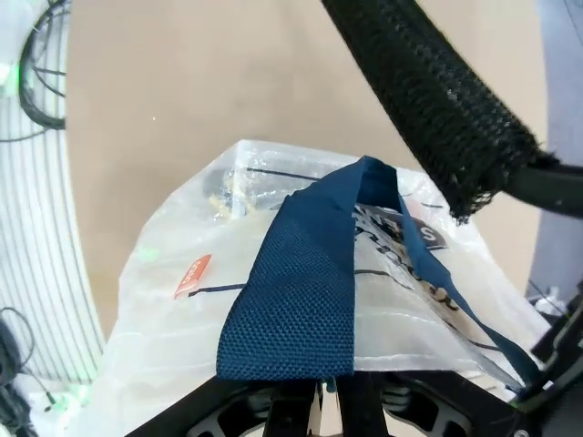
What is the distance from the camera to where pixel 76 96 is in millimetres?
312

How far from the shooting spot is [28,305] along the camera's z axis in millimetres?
539

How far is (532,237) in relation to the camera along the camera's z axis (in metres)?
0.35

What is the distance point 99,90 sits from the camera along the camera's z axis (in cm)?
31.1

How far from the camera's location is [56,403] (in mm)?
566

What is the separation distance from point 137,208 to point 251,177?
0.14 meters

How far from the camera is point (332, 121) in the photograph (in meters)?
0.33

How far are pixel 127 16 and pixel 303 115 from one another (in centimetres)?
23.4

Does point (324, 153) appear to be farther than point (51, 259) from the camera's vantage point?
No

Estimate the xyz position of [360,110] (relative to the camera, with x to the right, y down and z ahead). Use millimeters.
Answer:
(76, -122, 323)

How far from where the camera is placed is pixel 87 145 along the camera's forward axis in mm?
325

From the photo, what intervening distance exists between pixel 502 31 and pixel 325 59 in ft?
0.80

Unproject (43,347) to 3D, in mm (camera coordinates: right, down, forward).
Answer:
(-528, 258, 551)

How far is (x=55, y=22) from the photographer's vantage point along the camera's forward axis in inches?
15.80

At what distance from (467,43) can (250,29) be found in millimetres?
250

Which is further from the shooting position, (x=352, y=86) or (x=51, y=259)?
(x=51, y=259)

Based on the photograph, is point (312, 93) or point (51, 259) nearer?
point (312, 93)
